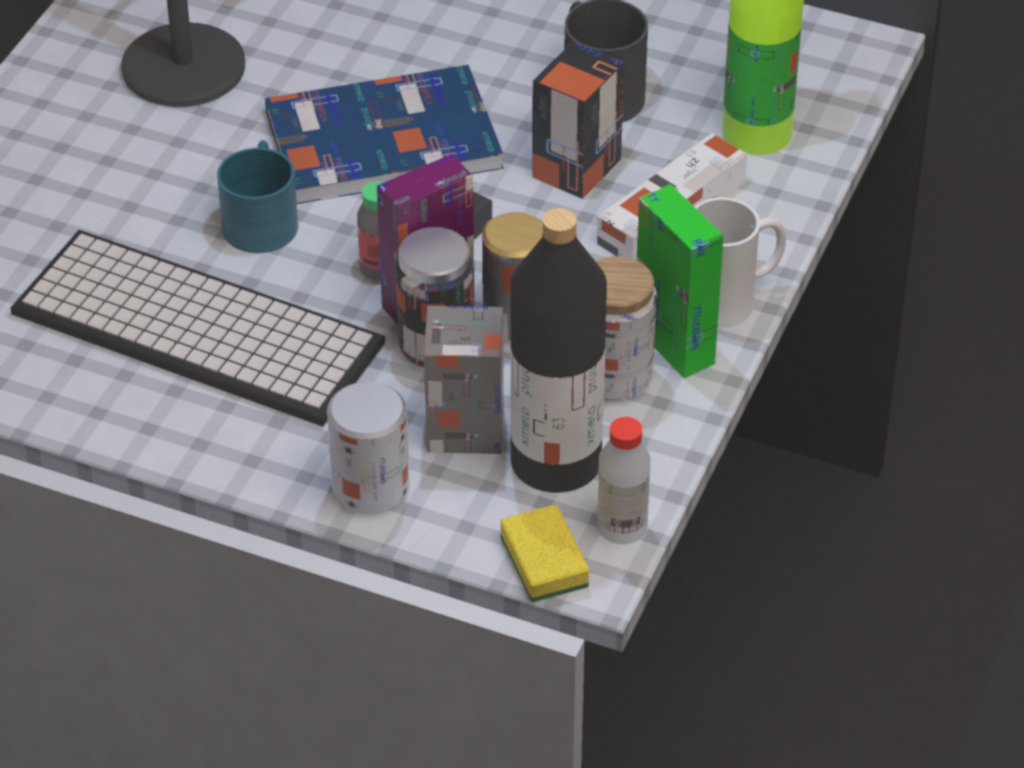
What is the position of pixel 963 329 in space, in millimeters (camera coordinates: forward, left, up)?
(4034, -609, 73)

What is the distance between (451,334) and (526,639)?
0.379 meters

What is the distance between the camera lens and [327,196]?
3.140 metres

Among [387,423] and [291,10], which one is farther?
[291,10]

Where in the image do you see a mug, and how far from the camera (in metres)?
(258, 199), 3.030 metres

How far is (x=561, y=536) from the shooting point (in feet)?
9.097

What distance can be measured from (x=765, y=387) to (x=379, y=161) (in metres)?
0.841

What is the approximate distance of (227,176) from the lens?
3.085 metres

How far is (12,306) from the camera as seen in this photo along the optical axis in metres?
3.008

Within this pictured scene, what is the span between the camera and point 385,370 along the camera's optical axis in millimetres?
2963

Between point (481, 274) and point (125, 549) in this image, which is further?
point (481, 274)

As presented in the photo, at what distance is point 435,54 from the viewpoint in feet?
10.858

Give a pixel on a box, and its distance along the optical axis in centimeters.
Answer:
[681, 277], 287.0 centimeters

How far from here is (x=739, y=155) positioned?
10.262 ft

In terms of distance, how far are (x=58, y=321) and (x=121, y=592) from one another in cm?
37.4

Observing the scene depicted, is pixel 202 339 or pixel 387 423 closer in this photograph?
pixel 387 423

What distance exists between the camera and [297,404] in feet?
9.547

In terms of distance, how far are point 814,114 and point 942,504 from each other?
75.8cm

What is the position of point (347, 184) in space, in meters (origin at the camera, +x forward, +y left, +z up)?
(3.136, 0.172, 0.209)
